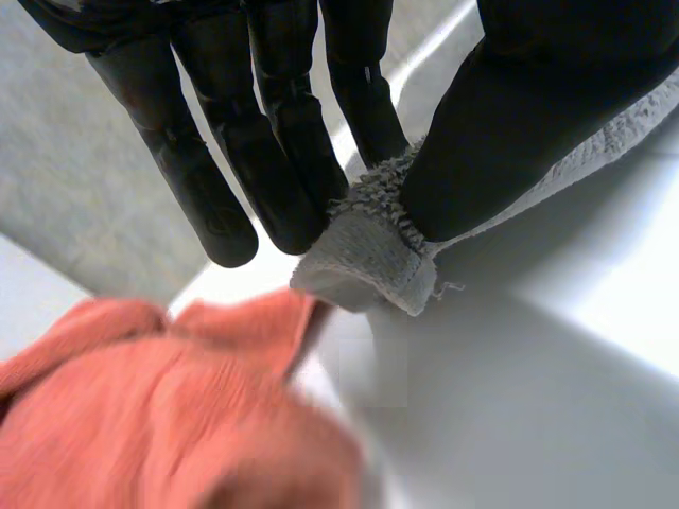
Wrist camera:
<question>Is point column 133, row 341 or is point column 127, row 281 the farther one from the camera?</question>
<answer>point column 127, row 281</answer>
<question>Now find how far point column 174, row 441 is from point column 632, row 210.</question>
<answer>approximately 8 in</answer>
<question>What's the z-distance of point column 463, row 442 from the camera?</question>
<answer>approximately 6 in</answer>
